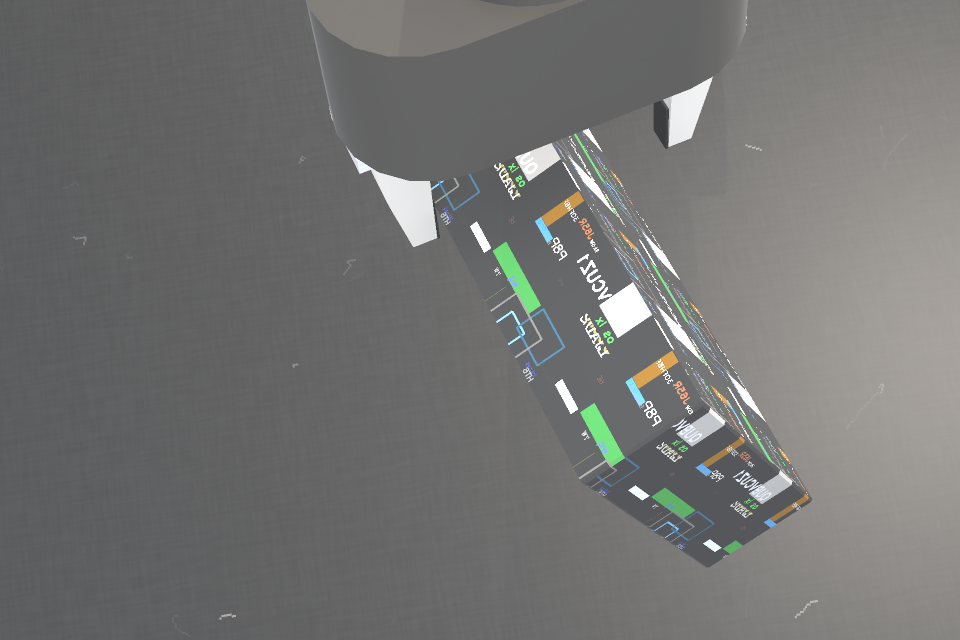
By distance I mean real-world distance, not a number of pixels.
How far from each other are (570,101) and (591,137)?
0.457 ft

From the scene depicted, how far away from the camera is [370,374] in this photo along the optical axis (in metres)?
0.714

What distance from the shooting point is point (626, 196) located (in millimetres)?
585

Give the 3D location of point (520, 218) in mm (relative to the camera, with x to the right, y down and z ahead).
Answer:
(11, -27, 499)

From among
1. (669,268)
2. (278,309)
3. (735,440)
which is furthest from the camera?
(278,309)

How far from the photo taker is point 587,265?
0.485 meters

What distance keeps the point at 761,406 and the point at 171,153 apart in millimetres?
253

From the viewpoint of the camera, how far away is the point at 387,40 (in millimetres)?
433

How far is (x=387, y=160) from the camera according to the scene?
465 mm

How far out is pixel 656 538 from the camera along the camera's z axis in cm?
68.9

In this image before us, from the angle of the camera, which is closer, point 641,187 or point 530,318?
point 530,318

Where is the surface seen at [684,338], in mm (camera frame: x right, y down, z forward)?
(54, 5, 499)

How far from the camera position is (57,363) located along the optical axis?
71.6cm

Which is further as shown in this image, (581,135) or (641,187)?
(641,187)

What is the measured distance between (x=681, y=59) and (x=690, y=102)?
55mm

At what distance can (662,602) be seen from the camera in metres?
0.680

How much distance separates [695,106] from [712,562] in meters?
0.129

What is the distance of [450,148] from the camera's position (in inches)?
18.06

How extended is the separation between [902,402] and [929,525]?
48mm

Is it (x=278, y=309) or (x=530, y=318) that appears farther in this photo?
(x=278, y=309)

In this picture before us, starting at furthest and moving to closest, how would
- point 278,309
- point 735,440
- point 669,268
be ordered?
point 278,309 → point 669,268 → point 735,440

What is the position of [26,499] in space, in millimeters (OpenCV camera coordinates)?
(-168, 66, 696)
